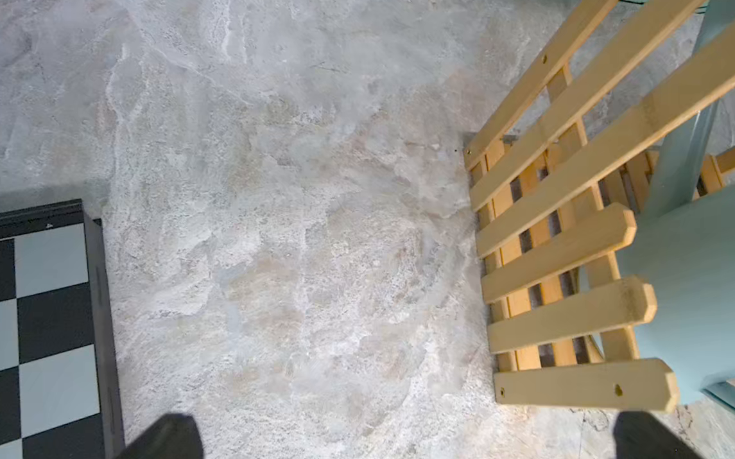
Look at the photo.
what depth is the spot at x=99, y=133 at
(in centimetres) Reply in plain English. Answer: The camera is separated from the spot at x=99, y=133 by 34.2 cm.
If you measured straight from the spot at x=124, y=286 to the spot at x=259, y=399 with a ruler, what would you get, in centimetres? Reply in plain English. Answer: The distance of the spot at x=124, y=286 from the spot at x=259, y=399 is about 11.7 cm.
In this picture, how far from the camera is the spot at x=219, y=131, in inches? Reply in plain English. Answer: The camera is separated from the spot at x=219, y=131 by 14.1 in.
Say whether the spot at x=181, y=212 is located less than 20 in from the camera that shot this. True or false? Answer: True
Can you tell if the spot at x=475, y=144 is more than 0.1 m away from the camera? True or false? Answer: True
